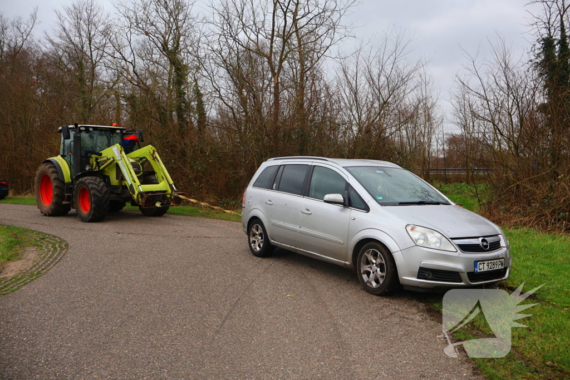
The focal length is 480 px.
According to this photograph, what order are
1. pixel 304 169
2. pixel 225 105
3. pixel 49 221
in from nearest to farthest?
pixel 304 169 < pixel 49 221 < pixel 225 105

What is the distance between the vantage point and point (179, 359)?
13.4 ft

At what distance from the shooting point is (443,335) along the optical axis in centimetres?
464

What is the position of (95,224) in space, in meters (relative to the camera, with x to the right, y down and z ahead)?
(-5.19, 0.95, 13.12)

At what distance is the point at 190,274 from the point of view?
7238mm

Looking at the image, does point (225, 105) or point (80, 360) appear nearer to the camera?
point (80, 360)

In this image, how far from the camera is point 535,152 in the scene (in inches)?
457

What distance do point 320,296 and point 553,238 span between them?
6.44 meters

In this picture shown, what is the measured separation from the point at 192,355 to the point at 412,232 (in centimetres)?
286

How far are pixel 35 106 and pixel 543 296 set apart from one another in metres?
27.6

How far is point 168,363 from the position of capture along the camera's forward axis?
158 inches

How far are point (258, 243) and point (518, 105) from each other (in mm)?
7944

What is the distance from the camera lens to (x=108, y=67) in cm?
2294

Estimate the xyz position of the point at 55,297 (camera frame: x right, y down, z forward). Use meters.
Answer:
(-2.86, 1.34, 5.96)

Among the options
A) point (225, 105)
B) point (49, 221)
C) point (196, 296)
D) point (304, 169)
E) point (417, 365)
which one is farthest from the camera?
point (225, 105)

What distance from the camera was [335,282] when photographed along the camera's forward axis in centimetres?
669

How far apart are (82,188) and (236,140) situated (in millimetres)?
5297

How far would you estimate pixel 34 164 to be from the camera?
26.0 metres

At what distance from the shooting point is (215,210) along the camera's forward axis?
16.5 m

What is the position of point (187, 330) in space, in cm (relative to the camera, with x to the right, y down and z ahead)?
(-98, 141, 482)

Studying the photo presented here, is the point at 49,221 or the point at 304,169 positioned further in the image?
the point at 49,221

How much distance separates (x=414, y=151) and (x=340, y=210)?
46.1 feet

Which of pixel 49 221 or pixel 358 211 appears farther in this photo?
pixel 49 221
